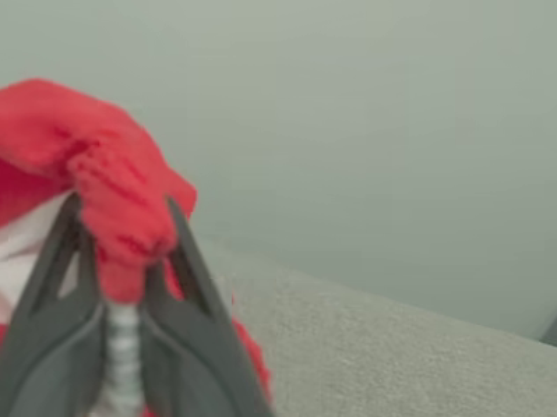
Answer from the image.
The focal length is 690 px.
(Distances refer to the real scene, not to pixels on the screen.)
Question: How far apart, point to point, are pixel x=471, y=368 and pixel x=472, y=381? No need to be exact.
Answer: 11 mm

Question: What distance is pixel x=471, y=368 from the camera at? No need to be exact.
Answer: 389 mm

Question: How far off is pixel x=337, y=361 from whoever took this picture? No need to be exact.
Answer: 356 mm

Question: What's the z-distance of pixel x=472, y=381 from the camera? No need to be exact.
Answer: 379 mm

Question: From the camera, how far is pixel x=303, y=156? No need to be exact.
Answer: 611 mm

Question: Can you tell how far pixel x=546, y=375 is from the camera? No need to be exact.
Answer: 404 mm

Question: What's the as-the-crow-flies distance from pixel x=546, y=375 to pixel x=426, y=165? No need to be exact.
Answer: 258 mm

